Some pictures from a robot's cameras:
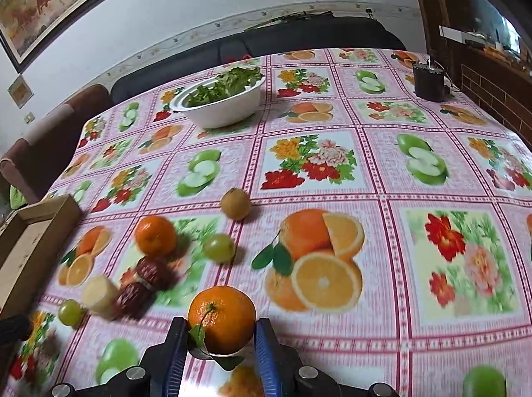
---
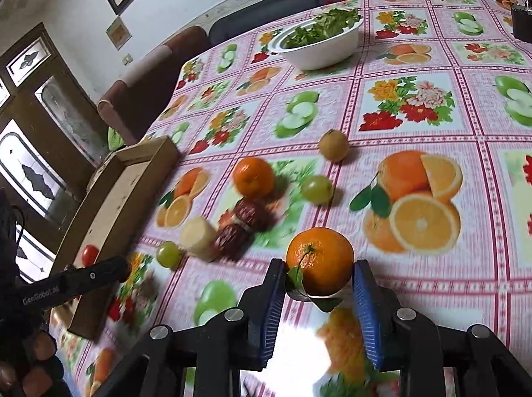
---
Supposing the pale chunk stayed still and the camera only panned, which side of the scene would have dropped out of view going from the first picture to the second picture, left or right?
right
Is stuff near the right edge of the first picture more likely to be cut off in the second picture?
yes
